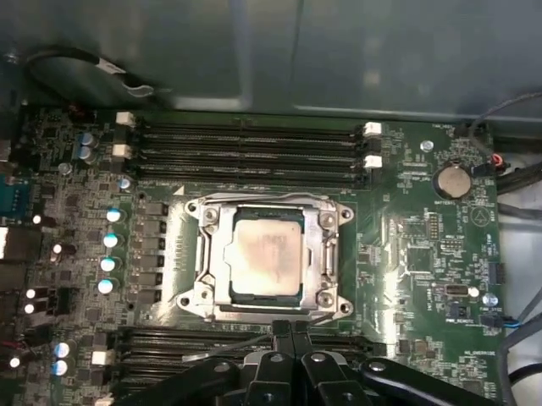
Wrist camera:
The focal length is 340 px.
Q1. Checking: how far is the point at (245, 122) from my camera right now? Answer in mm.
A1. 214 mm

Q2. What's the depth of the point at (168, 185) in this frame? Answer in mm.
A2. 208 mm

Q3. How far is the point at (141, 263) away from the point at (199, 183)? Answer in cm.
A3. 5.8 cm

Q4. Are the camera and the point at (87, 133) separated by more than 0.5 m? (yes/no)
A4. no

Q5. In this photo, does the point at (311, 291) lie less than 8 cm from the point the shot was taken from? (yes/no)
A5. no

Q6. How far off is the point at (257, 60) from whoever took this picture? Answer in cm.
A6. 16.3 cm

